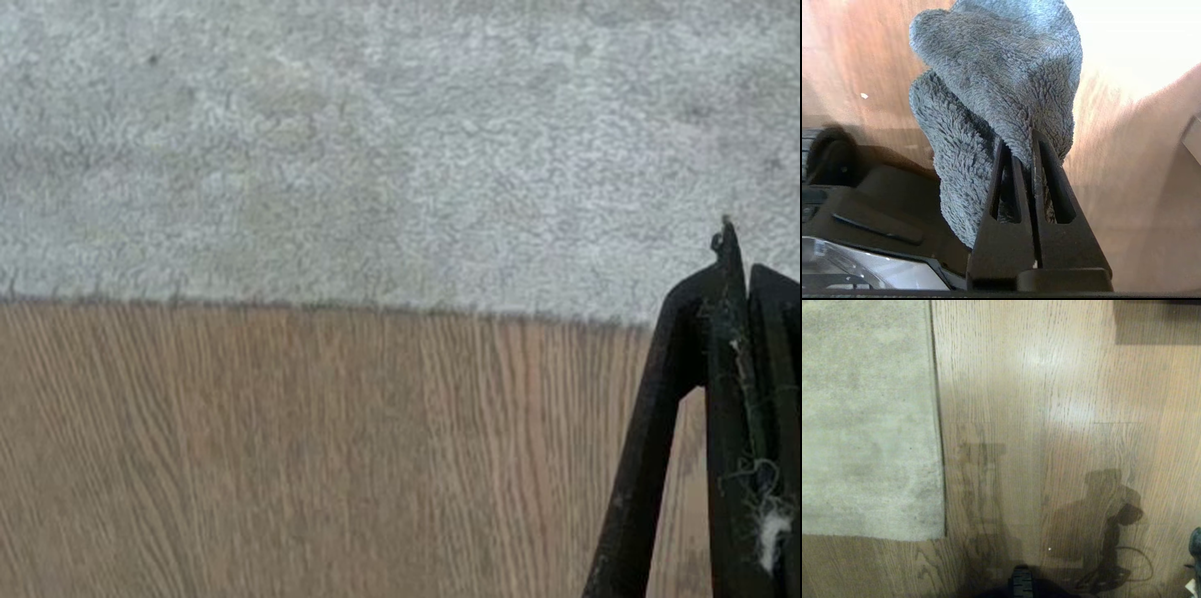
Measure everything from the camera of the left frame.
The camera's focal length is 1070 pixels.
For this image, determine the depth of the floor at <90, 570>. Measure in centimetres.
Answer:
61.8 centimetres
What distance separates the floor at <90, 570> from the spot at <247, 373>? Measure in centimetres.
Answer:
16.2 centimetres
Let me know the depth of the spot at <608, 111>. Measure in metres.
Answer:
0.442 metres
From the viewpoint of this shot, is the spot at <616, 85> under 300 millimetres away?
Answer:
no
